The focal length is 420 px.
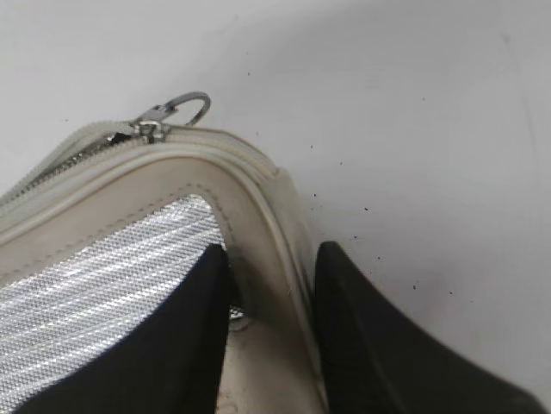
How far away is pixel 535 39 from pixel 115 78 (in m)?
0.28

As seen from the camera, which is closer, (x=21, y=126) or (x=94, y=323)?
(x=94, y=323)

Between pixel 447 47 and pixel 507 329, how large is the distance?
18.1 cm

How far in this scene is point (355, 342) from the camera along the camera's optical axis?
76 mm

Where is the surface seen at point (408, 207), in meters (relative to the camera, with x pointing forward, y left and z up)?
(0.271, -0.084, -0.010)

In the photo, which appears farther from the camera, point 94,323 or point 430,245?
point 430,245

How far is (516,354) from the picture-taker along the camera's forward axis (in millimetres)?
257

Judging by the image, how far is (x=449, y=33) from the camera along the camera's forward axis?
276mm

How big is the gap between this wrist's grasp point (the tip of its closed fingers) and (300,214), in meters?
0.15

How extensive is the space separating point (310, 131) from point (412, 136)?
0.07 m

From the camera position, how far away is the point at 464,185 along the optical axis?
0.881ft

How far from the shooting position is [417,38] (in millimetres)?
278

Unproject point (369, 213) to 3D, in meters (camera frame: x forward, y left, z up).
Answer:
(0.273, -0.060, -0.014)

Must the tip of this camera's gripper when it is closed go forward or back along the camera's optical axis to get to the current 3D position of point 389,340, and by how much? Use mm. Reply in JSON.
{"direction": "back", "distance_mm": 47}

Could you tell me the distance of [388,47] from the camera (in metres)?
0.28

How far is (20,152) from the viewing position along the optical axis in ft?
0.98

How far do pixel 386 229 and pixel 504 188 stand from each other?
0.252ft

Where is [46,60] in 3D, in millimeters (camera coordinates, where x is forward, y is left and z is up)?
(302, 163, 92)

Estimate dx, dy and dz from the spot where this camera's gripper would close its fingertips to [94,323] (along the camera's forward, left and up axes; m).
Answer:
(0.011, 0.056, -0.015)

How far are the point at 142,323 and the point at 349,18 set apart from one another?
0.26 meters

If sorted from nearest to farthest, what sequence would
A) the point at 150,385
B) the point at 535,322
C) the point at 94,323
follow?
the point at 150,385
the point at 94,323
the point at 535,322

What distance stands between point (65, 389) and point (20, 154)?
0.939 ft

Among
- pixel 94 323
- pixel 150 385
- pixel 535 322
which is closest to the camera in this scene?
pixel 150 385

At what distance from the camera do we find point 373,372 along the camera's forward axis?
64mm

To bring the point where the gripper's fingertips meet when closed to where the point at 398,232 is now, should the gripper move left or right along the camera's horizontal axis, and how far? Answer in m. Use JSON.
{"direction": "right", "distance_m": 0.078}

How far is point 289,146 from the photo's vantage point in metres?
0.28

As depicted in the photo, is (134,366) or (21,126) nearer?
(134,366)
